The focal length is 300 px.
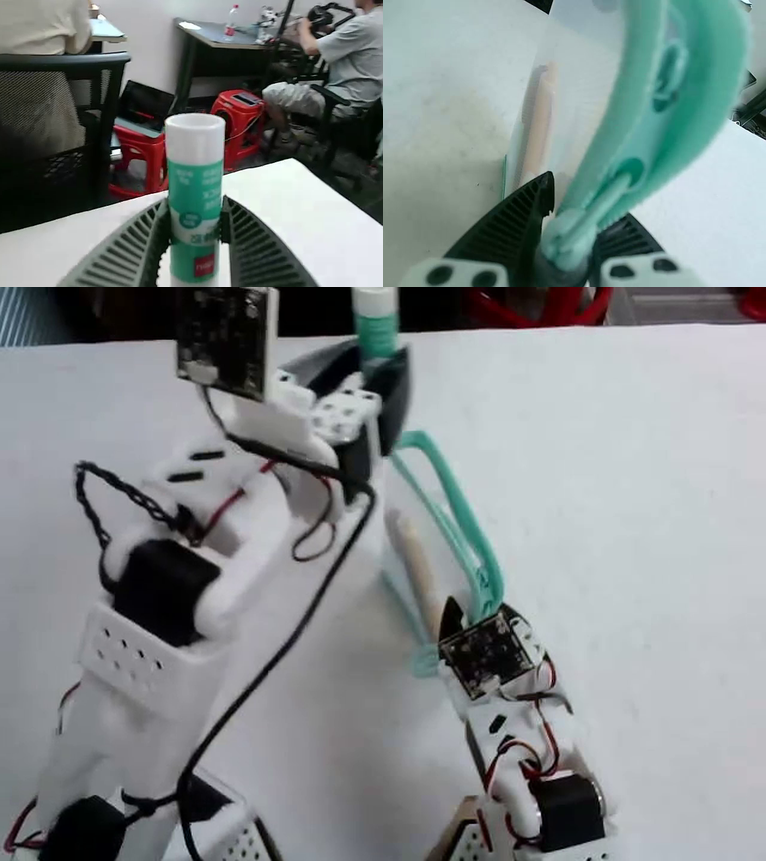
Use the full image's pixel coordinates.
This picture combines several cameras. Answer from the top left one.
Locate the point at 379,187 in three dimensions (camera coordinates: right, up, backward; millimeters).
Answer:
(1416, -336, -2266)

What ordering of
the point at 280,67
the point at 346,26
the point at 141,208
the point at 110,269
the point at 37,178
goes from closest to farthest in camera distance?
the point at 110,269 < the point at 141,208 < the point at 37,178 < the point at 346,26 < the point at 280,67

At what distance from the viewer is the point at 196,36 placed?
2.106 meters

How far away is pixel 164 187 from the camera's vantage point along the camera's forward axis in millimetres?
1580

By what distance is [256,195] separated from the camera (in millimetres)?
652

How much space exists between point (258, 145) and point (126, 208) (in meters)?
1.716

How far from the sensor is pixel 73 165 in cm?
77.2

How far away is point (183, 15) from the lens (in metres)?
2.362

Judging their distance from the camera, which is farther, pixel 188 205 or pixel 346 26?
pixel 346 26

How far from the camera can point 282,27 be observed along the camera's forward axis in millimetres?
2145

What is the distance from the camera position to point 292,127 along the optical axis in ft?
7.125

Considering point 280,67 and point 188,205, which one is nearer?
point 188,205

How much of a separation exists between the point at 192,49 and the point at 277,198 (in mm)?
1854

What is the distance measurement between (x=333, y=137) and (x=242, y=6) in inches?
55.67

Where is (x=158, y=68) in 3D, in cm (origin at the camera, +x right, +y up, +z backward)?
(-26.1, 60.1, -244.9)

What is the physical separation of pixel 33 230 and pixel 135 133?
937 mm

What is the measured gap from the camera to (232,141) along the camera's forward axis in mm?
1968

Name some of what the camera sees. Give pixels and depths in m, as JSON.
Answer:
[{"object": "black chair", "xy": [48, 127], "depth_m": 0.688}]
